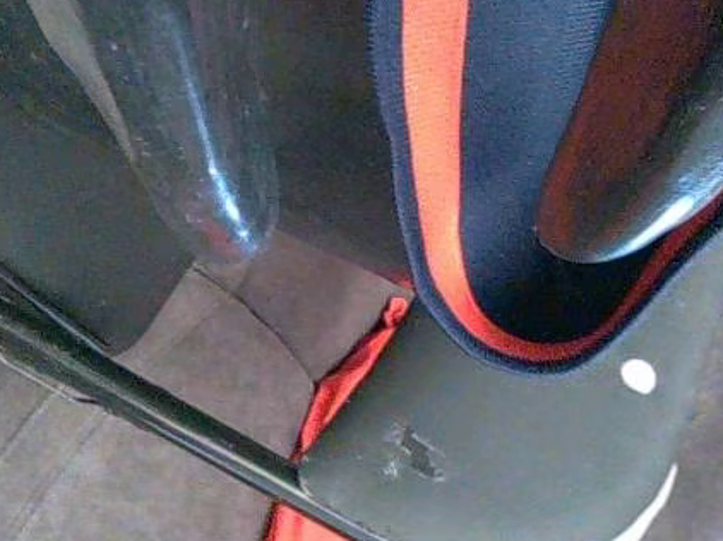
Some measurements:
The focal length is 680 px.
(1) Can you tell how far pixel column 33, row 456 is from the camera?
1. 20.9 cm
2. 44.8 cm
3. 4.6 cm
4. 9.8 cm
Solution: 2
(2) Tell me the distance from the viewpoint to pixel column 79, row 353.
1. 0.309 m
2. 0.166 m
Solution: 1
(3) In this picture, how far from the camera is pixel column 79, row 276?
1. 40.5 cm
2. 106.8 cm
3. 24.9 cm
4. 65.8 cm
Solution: 1
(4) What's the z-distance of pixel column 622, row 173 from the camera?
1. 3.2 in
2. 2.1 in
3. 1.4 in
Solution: 1
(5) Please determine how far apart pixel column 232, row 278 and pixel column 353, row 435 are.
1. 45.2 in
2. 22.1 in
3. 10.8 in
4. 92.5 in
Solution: 3
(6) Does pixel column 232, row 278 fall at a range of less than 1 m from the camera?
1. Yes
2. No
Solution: 1
